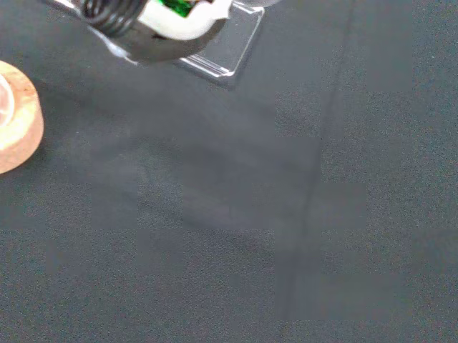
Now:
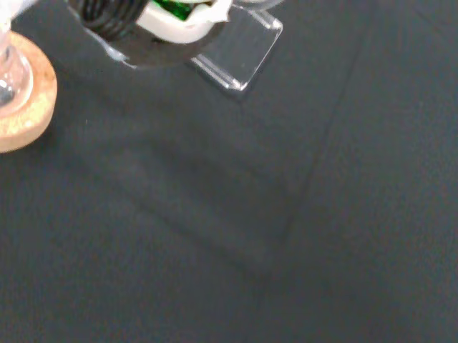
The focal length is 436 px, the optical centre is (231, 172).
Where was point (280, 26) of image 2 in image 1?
[261, 9]
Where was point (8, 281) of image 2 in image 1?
[19, 295]
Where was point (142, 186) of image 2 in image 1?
[142, 185]
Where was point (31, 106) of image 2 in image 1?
[14, 121]
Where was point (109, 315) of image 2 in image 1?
[126, 316]
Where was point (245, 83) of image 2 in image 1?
[234, 68]
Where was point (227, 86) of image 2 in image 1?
[215, 75]
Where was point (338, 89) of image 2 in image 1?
[335, 57]
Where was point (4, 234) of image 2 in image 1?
[9, 250]
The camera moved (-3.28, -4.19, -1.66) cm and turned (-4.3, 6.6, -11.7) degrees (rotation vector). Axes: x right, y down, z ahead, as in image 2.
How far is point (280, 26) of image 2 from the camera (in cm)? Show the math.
Match in image 1: (261, 9)
Lens distortion: small
Corrected for the turn = (261, 9) rotated by (4.3, -6.6, 11.7) degrees = (248, -23)
Disparity in y = -23 - 26 = -49 px
Pixels from centre = -23 - 172 = -195 px
Depth = (focal length · move down - pixels from centre · move ahead) / disparity = (436 · (-4.19) - (-195) · (-1.66)) / (-49) = (-1826.84 - 323.7) / (-49) = -2150.54 / (-49) = 43.9 cm
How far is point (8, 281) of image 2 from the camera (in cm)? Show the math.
Match in image 1: (19, 295)
Lens distortion: small
Corrected for the turn = (19, 295) rotated by (4.3, -6.6, 11.7) degrees = (-62, 215)
Disparity in x = -62 - 8 = -70 px
Pixels from centre = -62 - 231 = -293 px
Depth = (focal length · move right - pixels from centre · move ahead) / disparity = (436 · (-3.28) - (-293) · (-1.66)) / (-70) = (-1430.08 - 486.38) / (-70) = -1916.46 / (-70) = 27.4 cm
